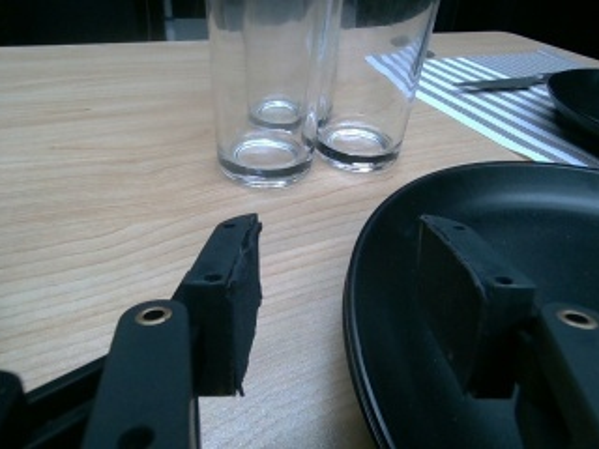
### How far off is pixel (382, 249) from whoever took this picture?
14.8 cm

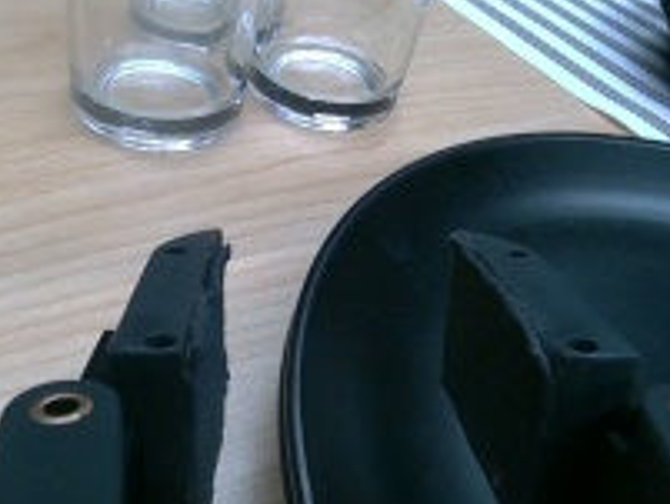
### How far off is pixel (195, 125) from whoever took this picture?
22.4 cm

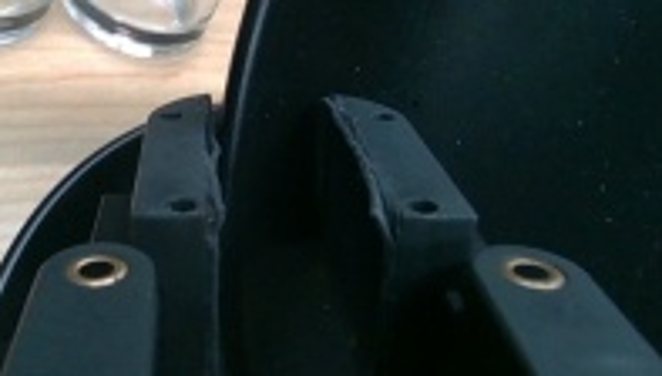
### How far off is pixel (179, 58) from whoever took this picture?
26.4 cm

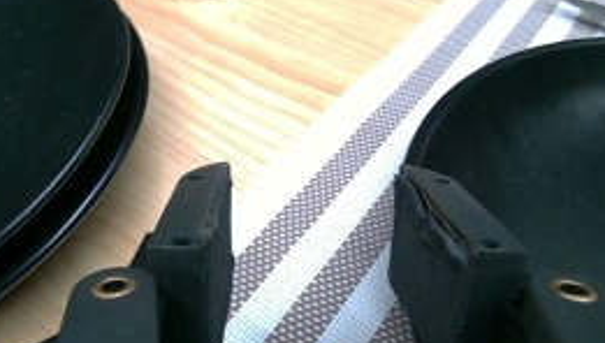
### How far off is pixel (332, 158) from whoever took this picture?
18.3 cm

